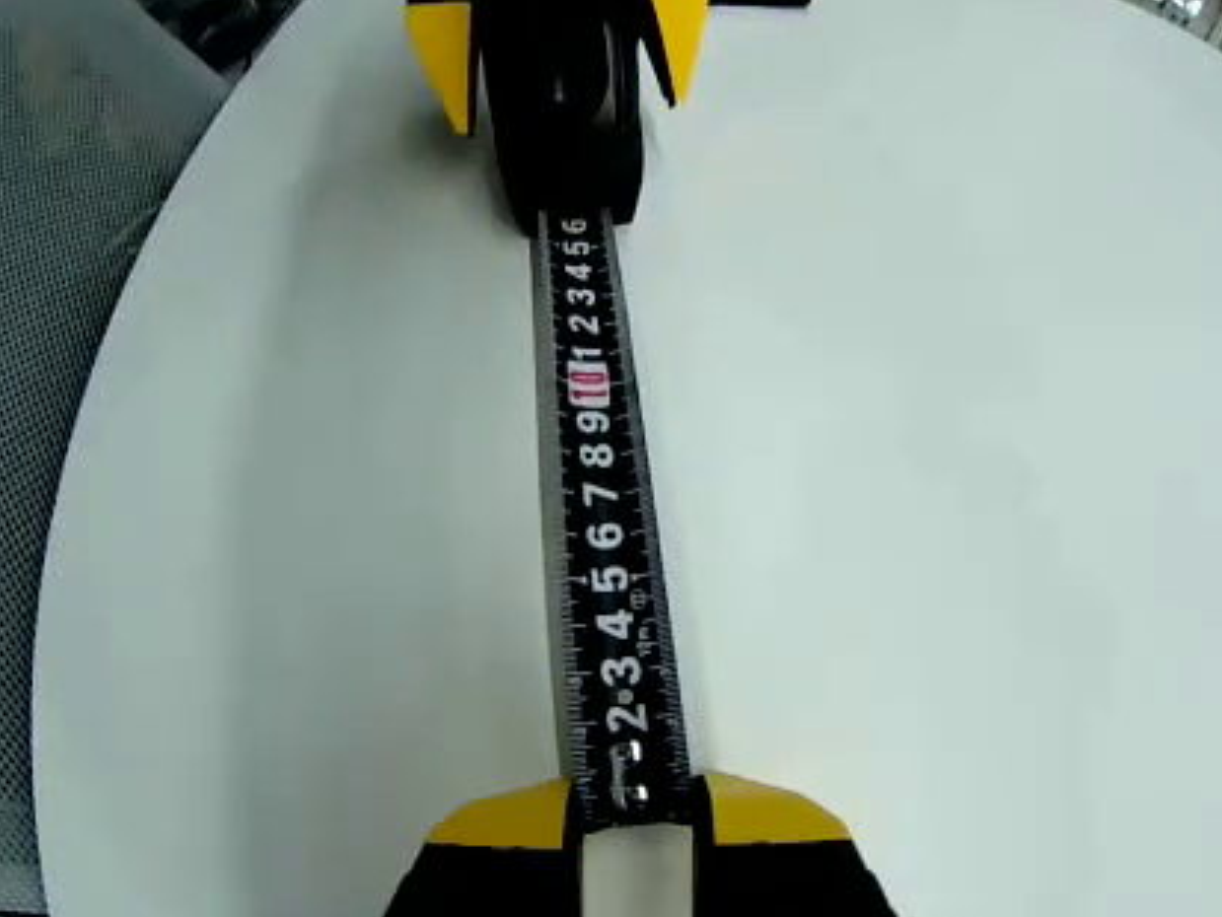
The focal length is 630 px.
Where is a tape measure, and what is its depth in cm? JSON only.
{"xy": [628, 770], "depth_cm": 11.3}
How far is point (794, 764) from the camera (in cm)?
12.5
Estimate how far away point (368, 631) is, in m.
0.14
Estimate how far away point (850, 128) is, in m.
0.21
